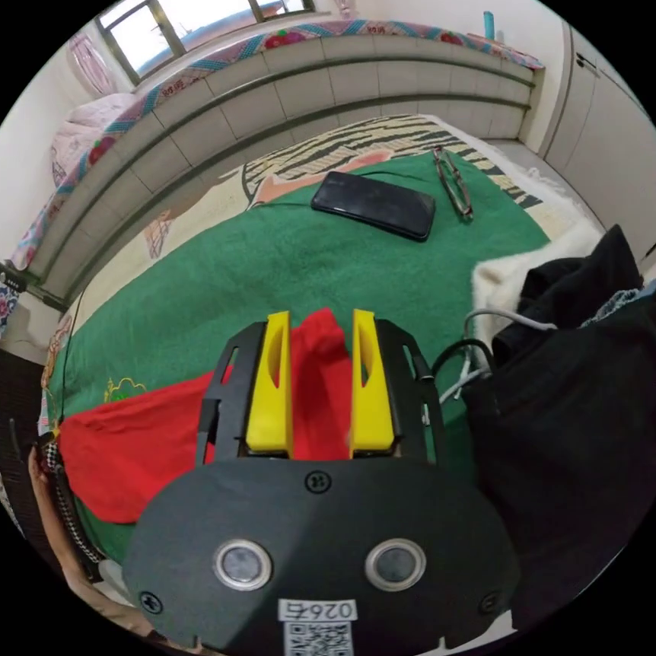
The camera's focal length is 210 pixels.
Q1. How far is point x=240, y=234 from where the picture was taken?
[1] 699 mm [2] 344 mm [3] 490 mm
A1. 2

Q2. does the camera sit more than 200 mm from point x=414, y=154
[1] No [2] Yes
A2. 2

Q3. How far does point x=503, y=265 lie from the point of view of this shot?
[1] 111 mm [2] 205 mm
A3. 2

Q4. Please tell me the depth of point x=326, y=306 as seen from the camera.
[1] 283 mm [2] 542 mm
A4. 1

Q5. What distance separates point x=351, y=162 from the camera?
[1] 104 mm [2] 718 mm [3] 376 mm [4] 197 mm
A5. 3

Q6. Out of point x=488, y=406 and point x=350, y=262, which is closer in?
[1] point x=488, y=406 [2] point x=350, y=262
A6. 1

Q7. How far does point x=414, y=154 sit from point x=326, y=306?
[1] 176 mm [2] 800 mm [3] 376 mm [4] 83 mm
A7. 3

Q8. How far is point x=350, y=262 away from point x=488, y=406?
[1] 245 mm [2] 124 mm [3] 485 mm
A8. 1

